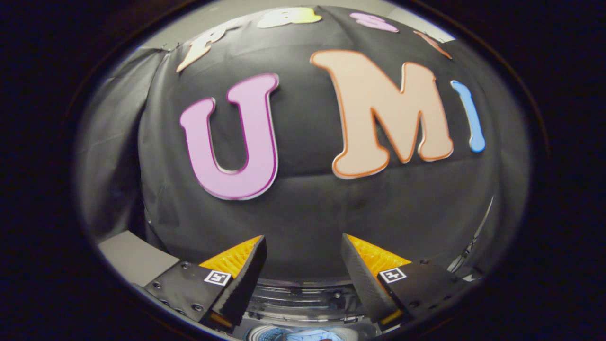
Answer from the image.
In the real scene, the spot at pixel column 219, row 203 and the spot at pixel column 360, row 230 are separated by 0.332 meters, point to point.
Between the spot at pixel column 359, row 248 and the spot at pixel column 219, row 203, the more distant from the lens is the spot at pixel column 219, row 203.
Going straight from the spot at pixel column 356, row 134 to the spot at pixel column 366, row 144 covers 0.030 meters.
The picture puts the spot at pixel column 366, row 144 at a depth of 0.273 meters.
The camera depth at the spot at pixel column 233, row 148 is 0.299 meters.
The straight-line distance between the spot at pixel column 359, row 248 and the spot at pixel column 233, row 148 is 0.307 meters.
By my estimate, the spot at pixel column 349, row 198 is 0.298 meters from the camera.
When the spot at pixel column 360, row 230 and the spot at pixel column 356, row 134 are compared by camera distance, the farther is the spot at pixel column 360, row 230.
